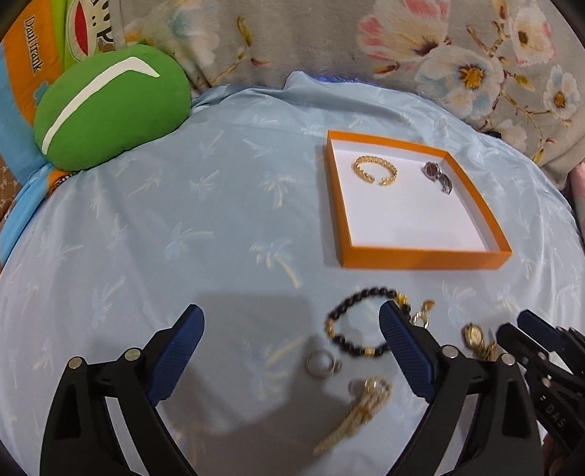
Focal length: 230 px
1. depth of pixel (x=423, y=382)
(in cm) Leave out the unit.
6.1
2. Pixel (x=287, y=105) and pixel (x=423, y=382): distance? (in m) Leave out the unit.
0.430
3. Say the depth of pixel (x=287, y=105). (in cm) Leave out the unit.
37.4
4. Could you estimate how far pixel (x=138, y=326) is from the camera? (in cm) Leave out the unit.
14.7
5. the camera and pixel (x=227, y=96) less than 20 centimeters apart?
nope
